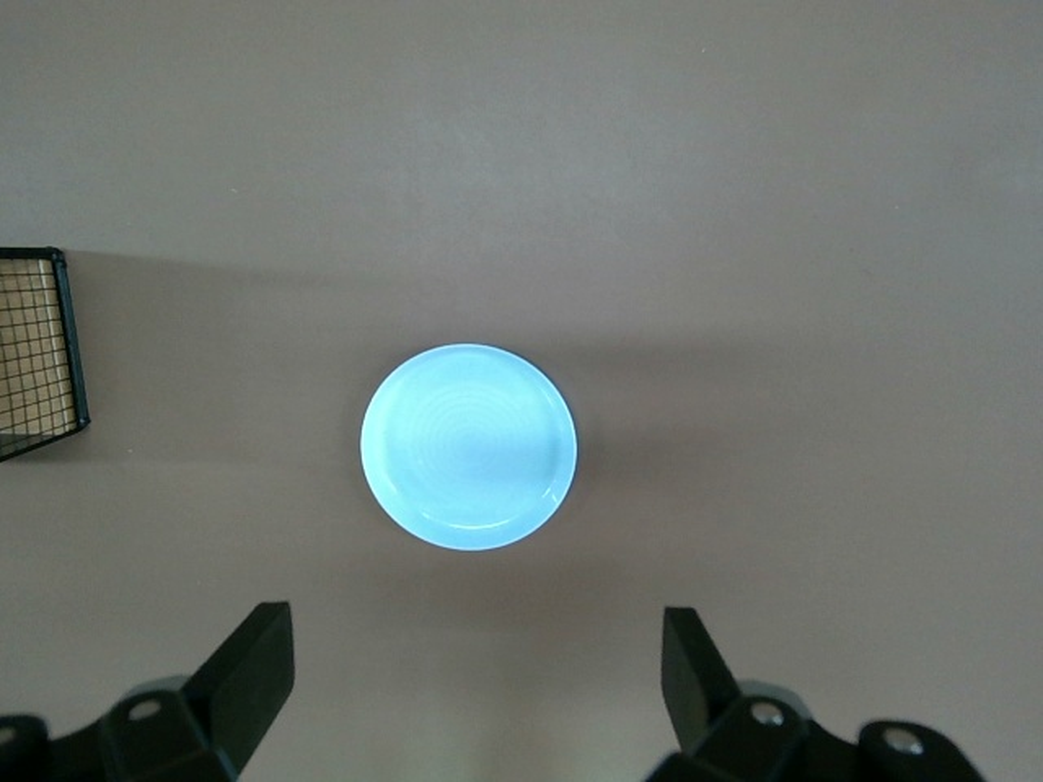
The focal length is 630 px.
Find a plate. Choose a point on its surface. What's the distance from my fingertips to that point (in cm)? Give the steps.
Where the fingertips would meet: pixel (484, 623), depth ≈ 16.4 cm
Plate: pixel (468, 432), depth ≈ 55.0 cm
Forward = object depth - fingertip depth = 55.0 - 16.4 = 38.6 cm
Right of the fingertips ≈ -3.9 cm
Down from the fingertips ≈ -2.6 cm
Straight-line distance = √(forward² + right² + down²) = √(38.6² + (-3.9)² + (-2.6)²) = 38.9 cm
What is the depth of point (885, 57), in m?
0.476
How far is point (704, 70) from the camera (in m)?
0.482
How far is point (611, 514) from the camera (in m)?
0.570
